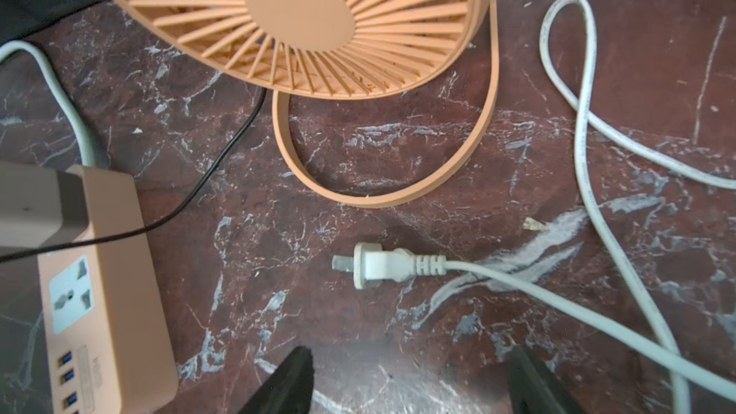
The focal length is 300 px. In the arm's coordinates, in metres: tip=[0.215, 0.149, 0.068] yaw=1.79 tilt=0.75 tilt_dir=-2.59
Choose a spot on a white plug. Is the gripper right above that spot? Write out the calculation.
White plug: at (379, 268)
Going straight down, the gripper lands at: (451, 324)
Error right in the image ~ -0.028 m
Error up in the image ~ 0.026 m
Image right, in the arm's axes = (cos(yaw), sin(yaw)) = (cos(1.79), sin(1.79)) = (-0.217, 0.976)
Image up, in the arm's axes = (-sin(yaw), cos(yaw)) = (-0.976, -0.217)
Move = error right * image right + error up * image up = -0.028 * (-0.217, 0.976) + 0.026 * (-0.976, -0.217) = (-0.019, -0.033) m
New position = tip + move = (0.215, 0.149) + (-0.019, -0.033) = (0.196, 0.116) m
Distance to move = sqrt((-0.019)**2 + (-0.033)**2) = 0.038 m
Lined up (within 0.02 m)? 0.038 >= 0.02, so no
